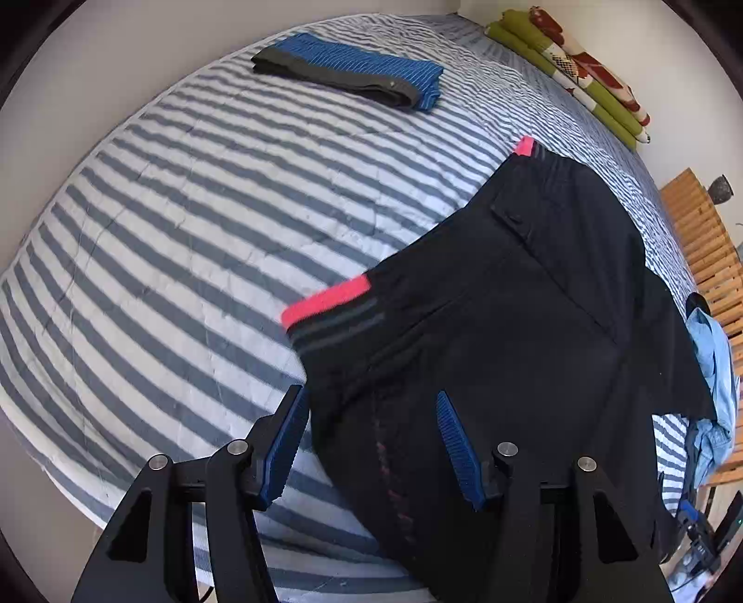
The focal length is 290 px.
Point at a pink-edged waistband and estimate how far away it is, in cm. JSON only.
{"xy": [326, 302], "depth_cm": 15.7}
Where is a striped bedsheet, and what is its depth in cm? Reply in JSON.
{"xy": [196, 223], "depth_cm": 15.1}
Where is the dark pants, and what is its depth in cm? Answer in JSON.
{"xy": [501, 296], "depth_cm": 18.2}
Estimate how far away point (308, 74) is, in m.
0.22
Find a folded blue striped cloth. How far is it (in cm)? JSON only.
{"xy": [353, 73], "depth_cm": 22.2}
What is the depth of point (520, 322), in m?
0.18
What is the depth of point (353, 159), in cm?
19.7
